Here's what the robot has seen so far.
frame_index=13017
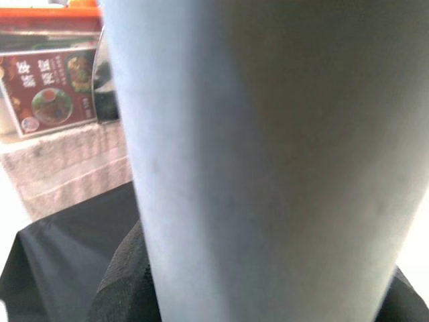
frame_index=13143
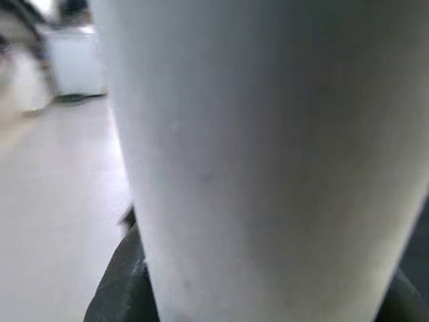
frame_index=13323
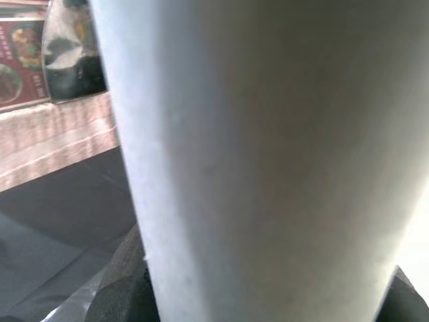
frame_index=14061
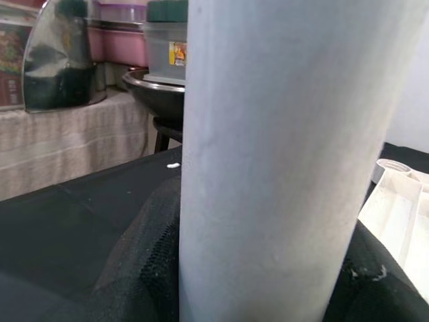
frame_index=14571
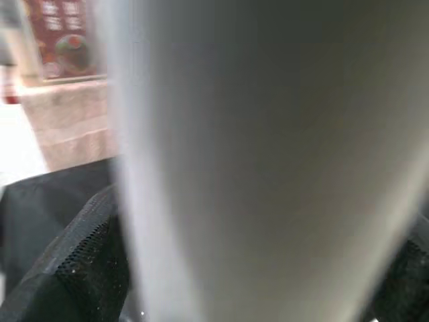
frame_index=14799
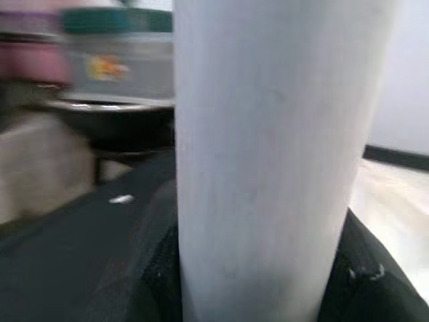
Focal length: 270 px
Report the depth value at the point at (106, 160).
I'd say 0.656 metres.
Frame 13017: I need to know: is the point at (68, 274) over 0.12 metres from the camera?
yes
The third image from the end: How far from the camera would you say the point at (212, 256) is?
I'd estimate 0.055 metres.
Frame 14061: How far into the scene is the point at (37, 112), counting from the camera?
It's 0.619 metres away.
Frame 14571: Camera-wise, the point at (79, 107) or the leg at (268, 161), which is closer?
It's the leg at (268, 161).
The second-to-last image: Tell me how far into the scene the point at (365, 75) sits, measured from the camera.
About 0.036 metres from the camera.
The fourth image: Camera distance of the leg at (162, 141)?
The camera is 0.773 metres from the leg at (162, 141).
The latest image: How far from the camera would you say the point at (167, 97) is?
Approximately 0.559 metres.
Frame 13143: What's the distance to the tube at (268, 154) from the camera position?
0.036 metres, roughly.
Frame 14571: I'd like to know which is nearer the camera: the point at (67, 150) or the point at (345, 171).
Pretty sure it's the point at (345, 171).
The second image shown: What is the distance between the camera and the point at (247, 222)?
Estimated at 0.041 metres.
